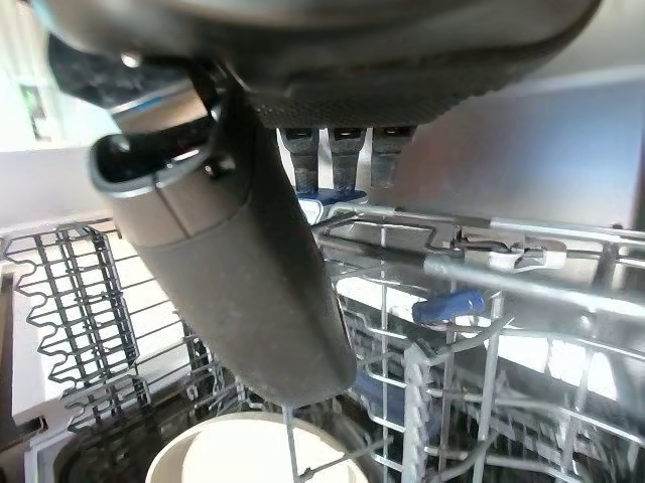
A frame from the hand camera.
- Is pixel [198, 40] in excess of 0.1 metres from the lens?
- No
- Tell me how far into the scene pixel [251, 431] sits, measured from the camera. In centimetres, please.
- 26.7 centimetres
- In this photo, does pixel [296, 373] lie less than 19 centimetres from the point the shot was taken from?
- Yes
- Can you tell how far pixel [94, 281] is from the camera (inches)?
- 16.2 inches
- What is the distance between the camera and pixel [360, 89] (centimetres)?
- 5.7 centimetres
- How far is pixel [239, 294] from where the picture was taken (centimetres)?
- 6.3 centimetres
